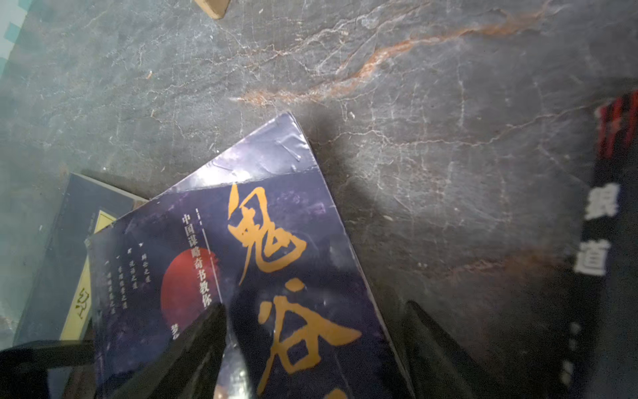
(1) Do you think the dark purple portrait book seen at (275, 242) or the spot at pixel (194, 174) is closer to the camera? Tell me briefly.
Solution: Should be the dark purple portrait book seen at (275, 242).
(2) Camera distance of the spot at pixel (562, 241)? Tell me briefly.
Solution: Looks like 8.5 centimetres.
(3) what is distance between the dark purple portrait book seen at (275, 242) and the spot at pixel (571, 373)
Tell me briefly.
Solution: Roughly 11.3 centimetres in a straight line.
